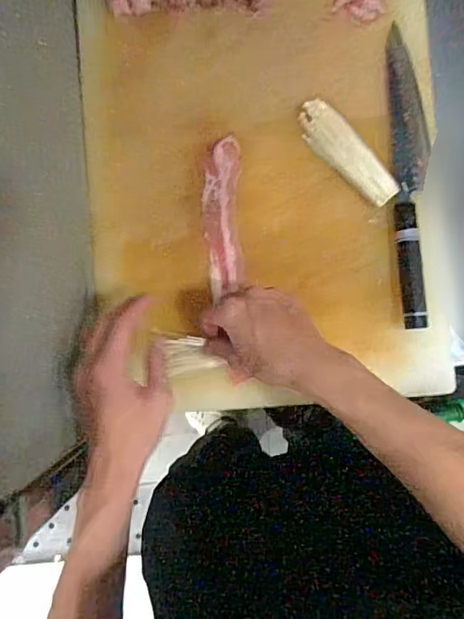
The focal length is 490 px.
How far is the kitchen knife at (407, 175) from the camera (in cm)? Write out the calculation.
Opposite edges: (397, 26), (413, 330)
True span across the line of sight: about 33.6 cm
Apparent span = sqrt((413 - 397)^2 + (330 - 26)^2) = 304 px
Distance = focal length * true span / apparent span = 490 * 33.6 / 304 = 54.2 cm
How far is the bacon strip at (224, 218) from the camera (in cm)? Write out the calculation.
Opposite edges: (219, 140), (224, 293)
True span across the line of sight: about 17.4 cm
Apparent span = sqrt((224 - 219)^2 + (293 - 140)^2) = 153 px
Distance = focal length * true span / apparent span = 490 * 17.4 / 153 = 55.7 cm
